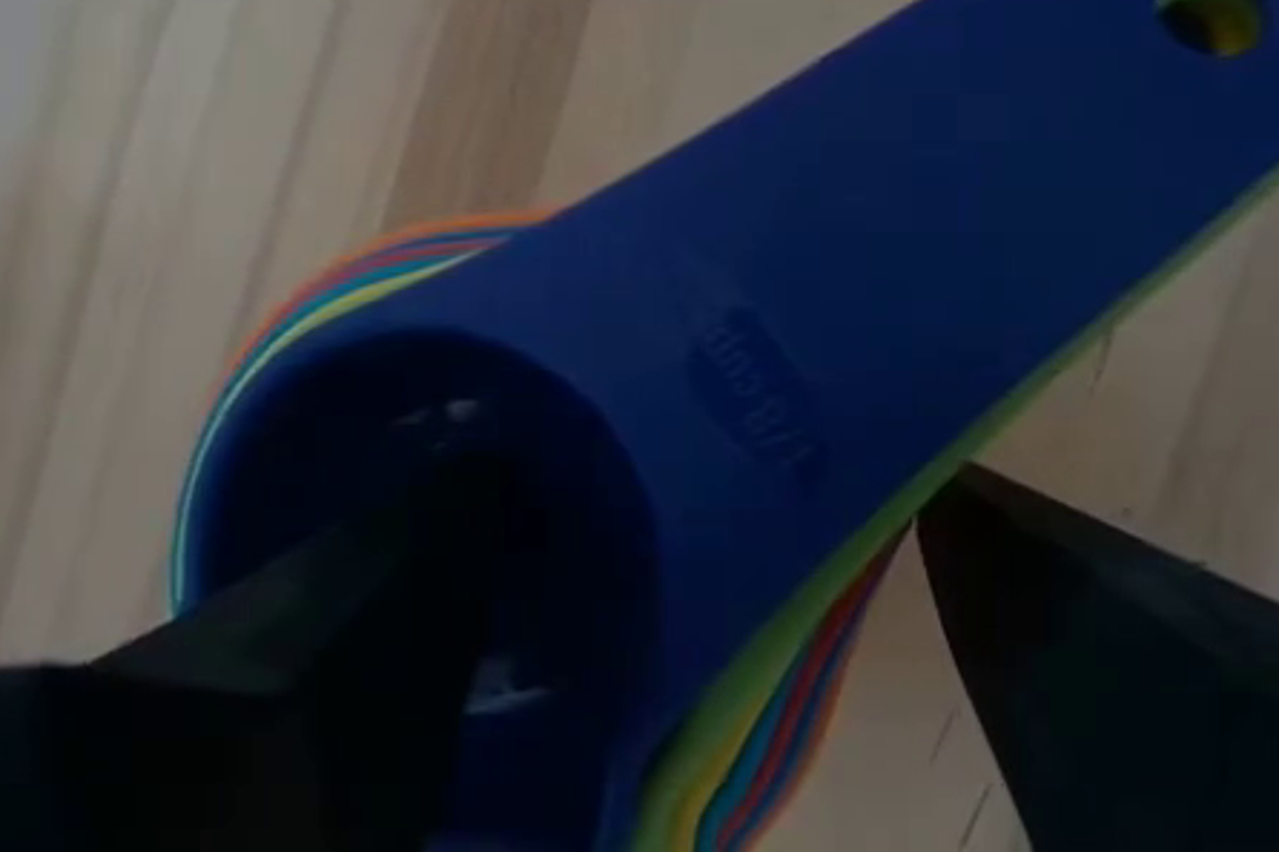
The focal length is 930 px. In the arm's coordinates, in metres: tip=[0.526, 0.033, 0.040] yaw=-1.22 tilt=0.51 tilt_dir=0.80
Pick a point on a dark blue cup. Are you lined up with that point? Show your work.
Dark blue cup: at (867, 322)
Where the gripper would land: (728, 505)
Error right in the picture ≈ 0.017 m
Error up in the picture ≈ 0.016 m
Picture right, in the arm's axes = (cos(yaw), sin(yaw)) = (cos(-1.22), sin(-1.22)) = (0.344, -0.939)
Picture up, in the arm's axes = (-sin(yaw), cos(yaw)) = (0.939, 0.344)
Move = error right · picture right + error up · picture up = 0.017 · (0.344, -0.939) + 0.016 · (0.939, 0.344) = (0.021, -0.010) m
Target = tip + move = (0.526, 0.033) + (0.021, -0.010) = (0.547, 0.023) m
Distance to move = √(0.021² + (-0.010)²) = 0.023 m
Lined up (within 0.02 m)? 0.023 ≥ 0.02, so no
